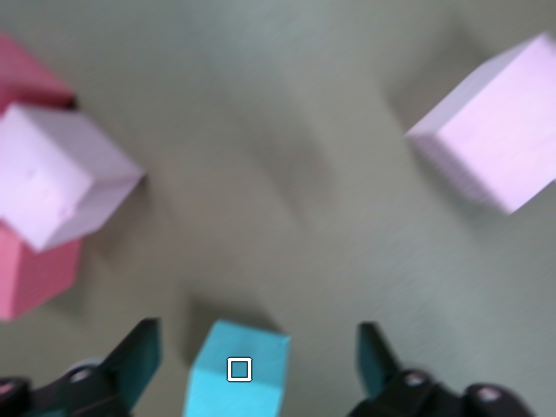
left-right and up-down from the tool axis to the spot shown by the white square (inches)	left: 1, then down: 2
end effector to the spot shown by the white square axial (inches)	2
